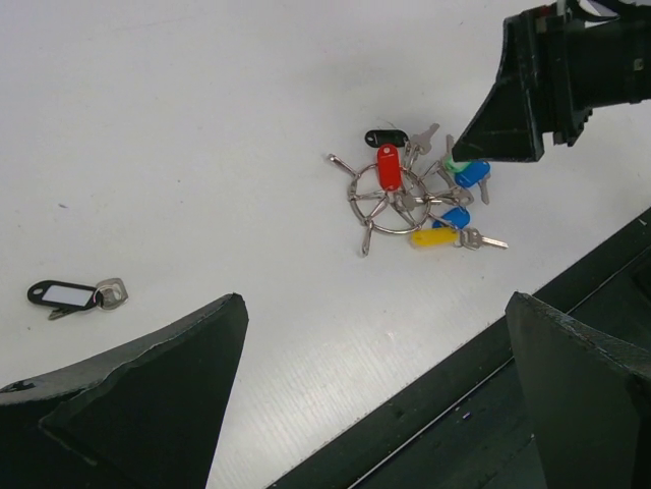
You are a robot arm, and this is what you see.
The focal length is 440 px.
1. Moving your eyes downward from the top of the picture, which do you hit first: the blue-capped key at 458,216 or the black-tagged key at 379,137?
the black-tagged key
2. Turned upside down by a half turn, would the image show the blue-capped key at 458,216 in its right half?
no
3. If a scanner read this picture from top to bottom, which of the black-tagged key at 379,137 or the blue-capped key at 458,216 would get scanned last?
the blue-capped key
